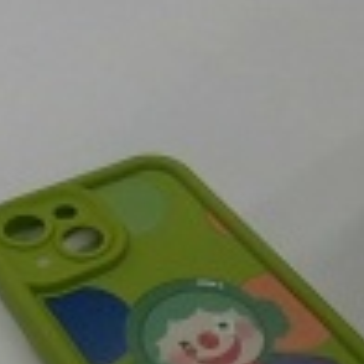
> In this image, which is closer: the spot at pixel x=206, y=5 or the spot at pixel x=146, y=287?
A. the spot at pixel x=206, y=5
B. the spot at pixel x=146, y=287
B. the spot at pixel x=146, y=287
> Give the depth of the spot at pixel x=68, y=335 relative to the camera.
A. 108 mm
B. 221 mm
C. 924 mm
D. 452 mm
B. 221 mm
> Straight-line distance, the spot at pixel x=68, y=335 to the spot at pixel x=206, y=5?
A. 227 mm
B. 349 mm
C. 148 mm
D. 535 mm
A. 227 mm
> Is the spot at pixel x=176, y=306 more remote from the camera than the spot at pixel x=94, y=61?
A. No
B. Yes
A. No
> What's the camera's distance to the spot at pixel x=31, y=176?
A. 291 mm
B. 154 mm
A. 291 mm
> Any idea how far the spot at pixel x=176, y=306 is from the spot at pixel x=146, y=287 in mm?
11 mm
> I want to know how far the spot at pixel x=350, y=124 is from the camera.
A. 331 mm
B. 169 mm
A. 331 mm
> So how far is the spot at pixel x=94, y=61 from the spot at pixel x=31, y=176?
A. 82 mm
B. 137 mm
A. 82 mm
